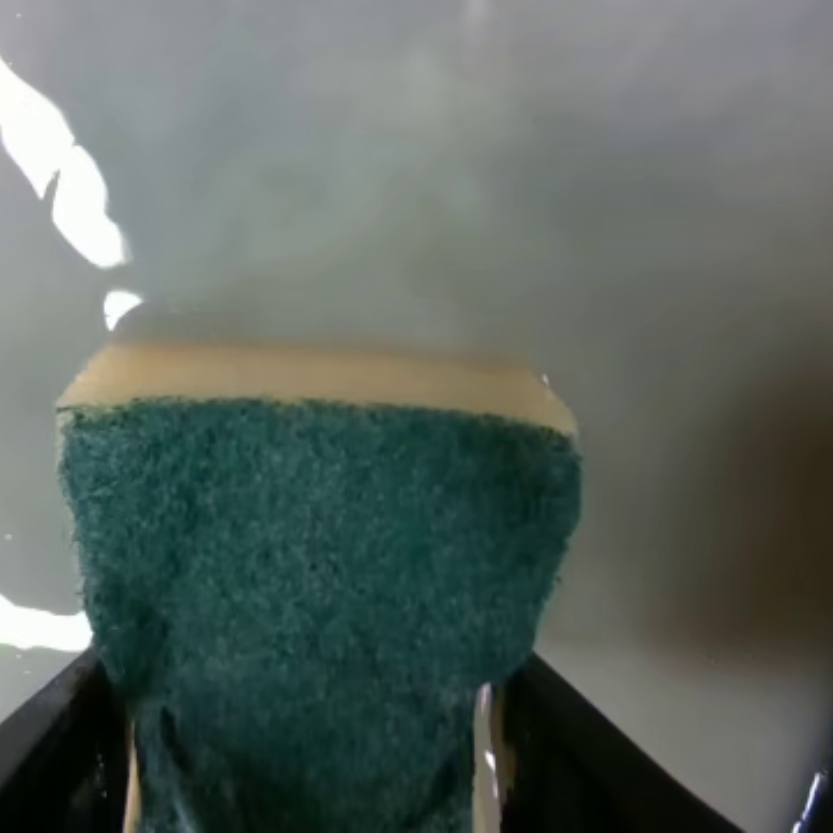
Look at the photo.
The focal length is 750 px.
Input: I need the distance between the fingertips and the green scouring sponge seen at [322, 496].
Output: approx. 2.8 centimetres
